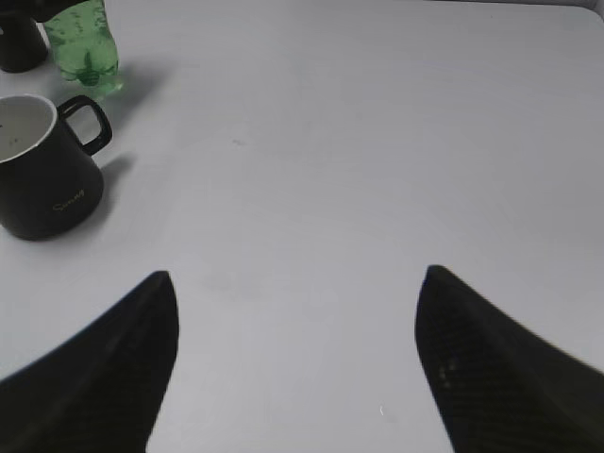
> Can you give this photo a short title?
Mostly Empty White Tabletop
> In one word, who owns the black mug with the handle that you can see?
Unknown
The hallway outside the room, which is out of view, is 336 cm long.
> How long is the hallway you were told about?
336 cm
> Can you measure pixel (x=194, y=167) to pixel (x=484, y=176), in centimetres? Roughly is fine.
27 centimeters
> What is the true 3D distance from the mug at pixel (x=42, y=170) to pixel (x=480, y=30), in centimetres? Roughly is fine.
51 centimeters
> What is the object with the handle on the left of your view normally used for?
Holding drinks
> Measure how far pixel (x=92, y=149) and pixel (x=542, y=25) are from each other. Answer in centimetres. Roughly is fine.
54 centimeters
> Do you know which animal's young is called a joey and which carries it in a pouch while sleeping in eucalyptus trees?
The koala
